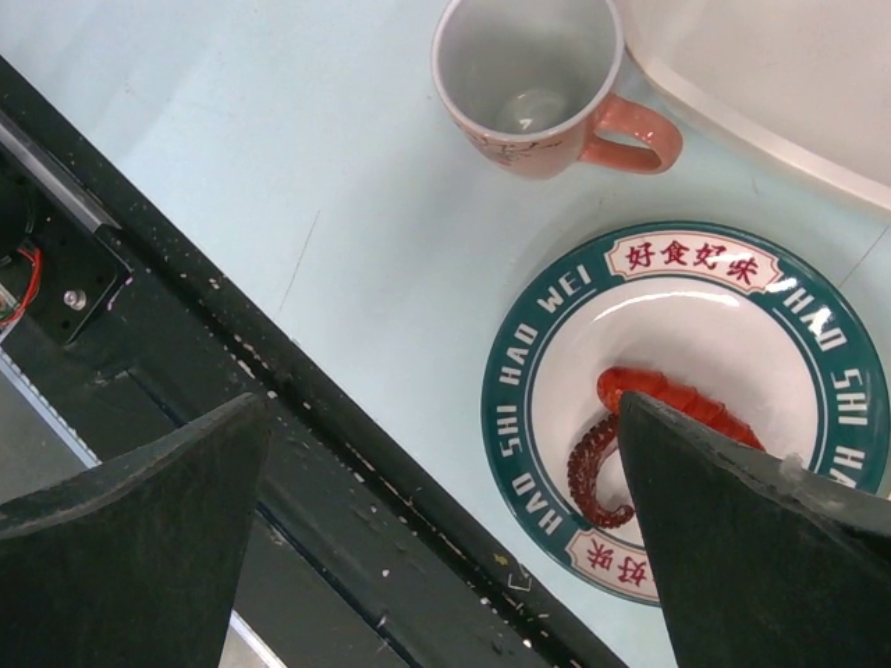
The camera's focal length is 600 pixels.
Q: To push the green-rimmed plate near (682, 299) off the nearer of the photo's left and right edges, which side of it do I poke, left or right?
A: left
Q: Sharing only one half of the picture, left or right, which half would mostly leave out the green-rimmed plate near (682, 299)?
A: left
